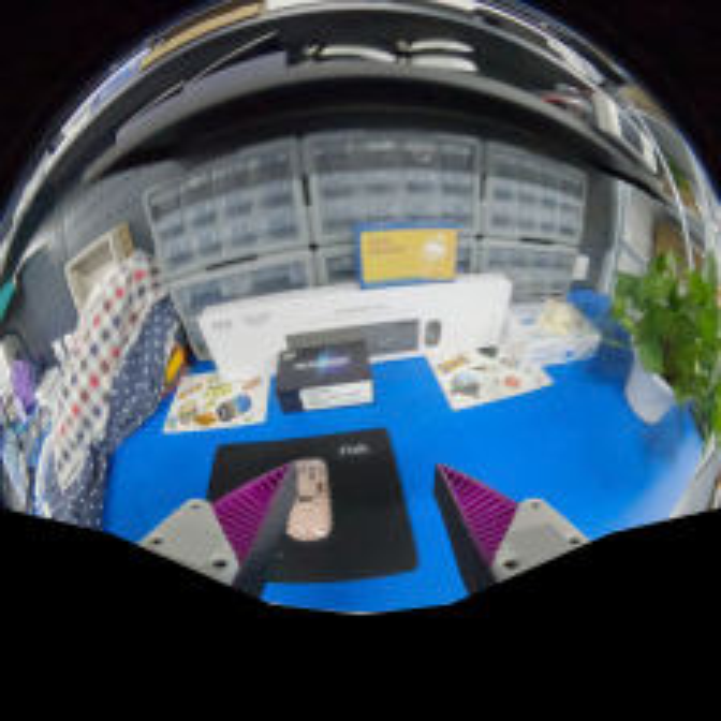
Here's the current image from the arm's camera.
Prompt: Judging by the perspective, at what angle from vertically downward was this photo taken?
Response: 51°

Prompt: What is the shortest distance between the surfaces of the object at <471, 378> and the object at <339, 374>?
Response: 11.3 cm

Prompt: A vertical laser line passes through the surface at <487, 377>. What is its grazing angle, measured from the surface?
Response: 88°

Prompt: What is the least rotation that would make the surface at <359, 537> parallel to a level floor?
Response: 0°

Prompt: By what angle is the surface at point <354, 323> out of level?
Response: 89°

